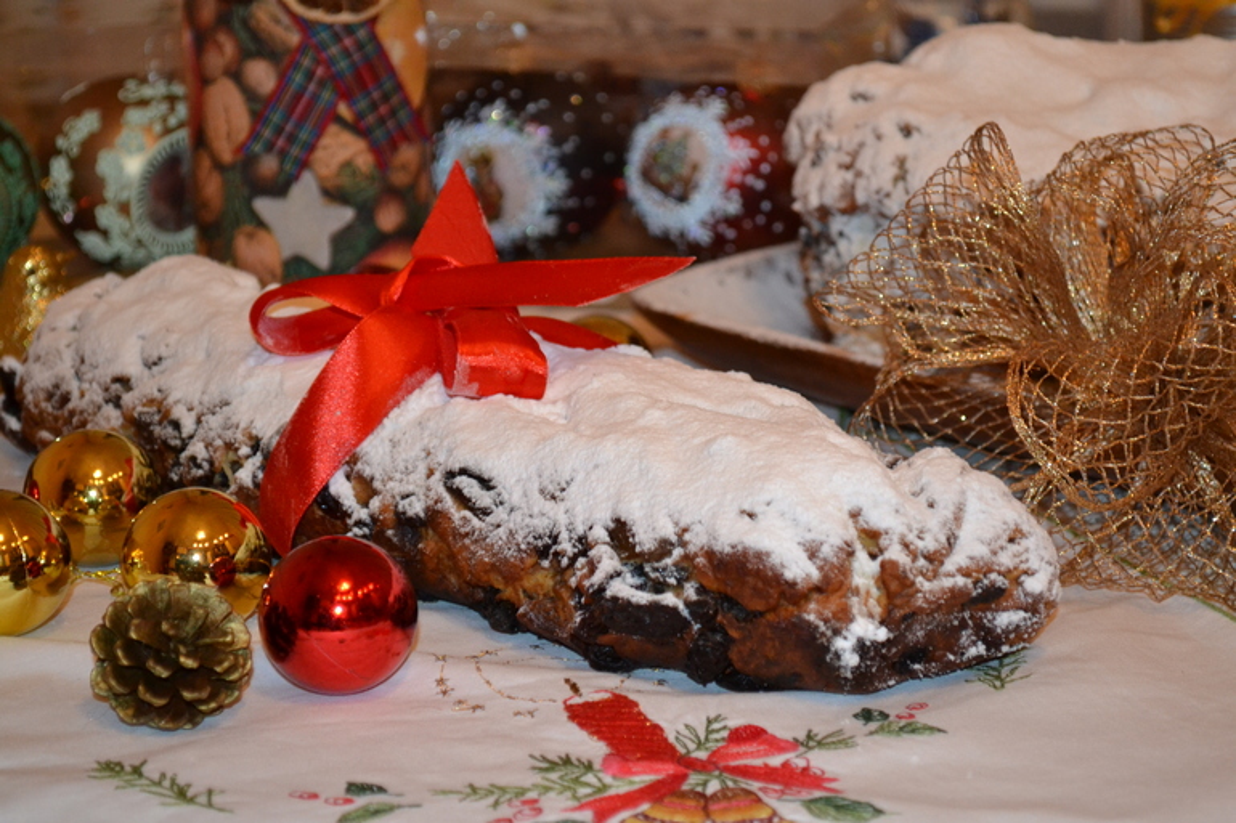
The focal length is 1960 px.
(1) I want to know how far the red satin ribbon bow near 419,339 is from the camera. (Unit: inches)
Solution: 22.6 in, roughly.
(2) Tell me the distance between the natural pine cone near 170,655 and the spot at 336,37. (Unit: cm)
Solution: Just about 30.5 cm.
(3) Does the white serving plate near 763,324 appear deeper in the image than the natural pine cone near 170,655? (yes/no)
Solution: Yes.
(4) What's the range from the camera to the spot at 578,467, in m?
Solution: 0.533 m.
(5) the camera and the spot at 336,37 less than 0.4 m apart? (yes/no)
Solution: No.
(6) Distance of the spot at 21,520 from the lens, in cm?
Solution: That's 54.1 cm.
